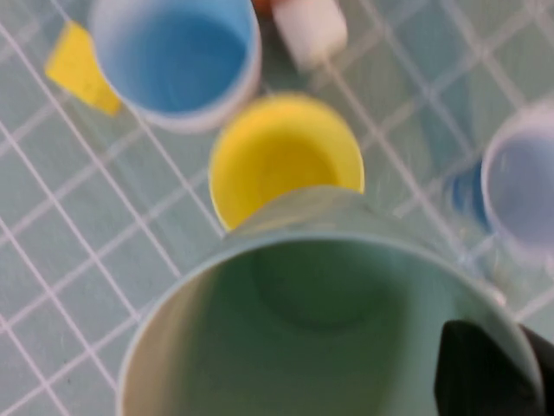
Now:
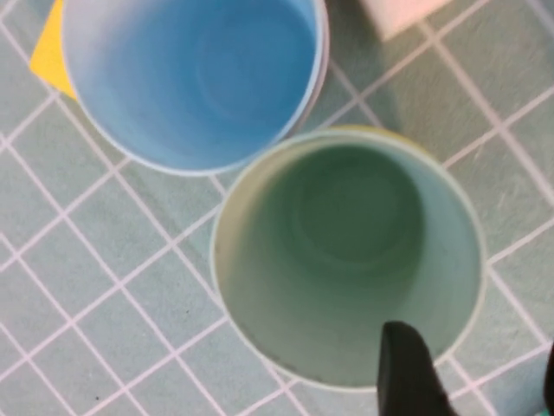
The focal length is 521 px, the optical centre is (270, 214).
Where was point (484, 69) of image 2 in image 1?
[369, 95]
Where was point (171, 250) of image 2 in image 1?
[140, 228]
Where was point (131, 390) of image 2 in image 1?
[97, 349]
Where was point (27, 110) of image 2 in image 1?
[32, 117]
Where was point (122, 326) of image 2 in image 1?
[94, 292]
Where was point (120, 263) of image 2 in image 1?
[96, 239]
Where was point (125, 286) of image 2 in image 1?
[100, 259]
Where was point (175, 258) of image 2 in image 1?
[143, 236]
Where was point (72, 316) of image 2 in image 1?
[51, 286]
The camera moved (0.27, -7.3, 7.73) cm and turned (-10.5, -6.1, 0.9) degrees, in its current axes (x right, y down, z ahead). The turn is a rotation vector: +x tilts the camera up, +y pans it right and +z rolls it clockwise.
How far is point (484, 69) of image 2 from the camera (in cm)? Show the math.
Same point in image 1: (369, 95)
Lens distortion: small
Without the rotation = (369, 95) rotated by (10.5, 6.1, -0.9) degrees = (433, -18)
Shift in y = -18 - 69 = -87 px
Pixels from centre = -18 - 214 = -232 px
Depth = (focal length * move down - pixels from centre * move ahead) / shift = (521 * (-7.3) - (-232) * 7.73) / (-87) = (-3803.3 - (-1793.36)) / (-87) = -2009.94 / (-87) = 23.1 cm
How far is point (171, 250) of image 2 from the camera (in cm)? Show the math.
Same point in image 1: (140, 228)
Lens distortion: small
Without the rotation = (140, 228) rotated by (10.5, 6.1, -0.9) degrees = (196, 134)
Shift in y = 134 - 250 = -116 px
Pixels from centre = 134 - 214 = -80 px
Depth = (focal length * move down - pixels from centre * move ahead) / shift = (521 * (-7.3) - (-80) * 7.73) / (-116) = (-3803.3 - (-618.4)) / (-116) = -3184.9 / (-116) = 27.5 cm
